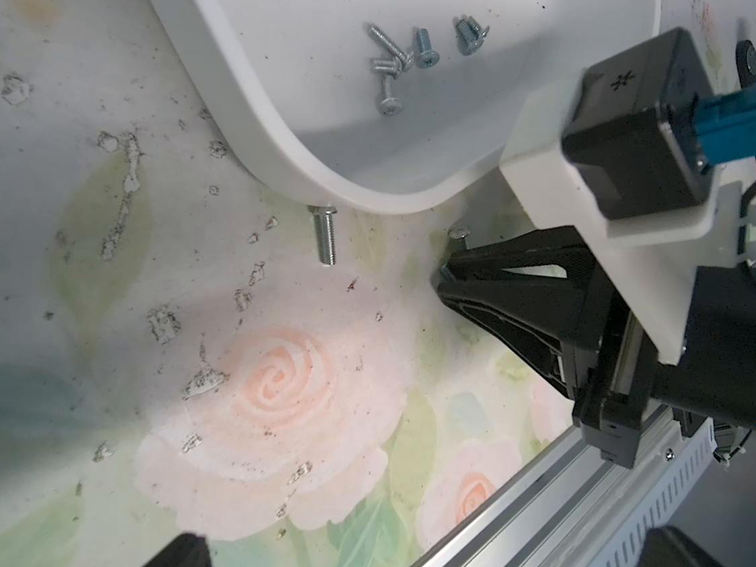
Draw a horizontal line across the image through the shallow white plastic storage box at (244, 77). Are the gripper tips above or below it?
Below.
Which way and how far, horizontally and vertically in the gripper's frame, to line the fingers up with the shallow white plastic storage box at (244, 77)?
Left by 0.05 m / up by 0.08 m.
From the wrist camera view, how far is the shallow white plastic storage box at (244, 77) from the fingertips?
0.11 m.
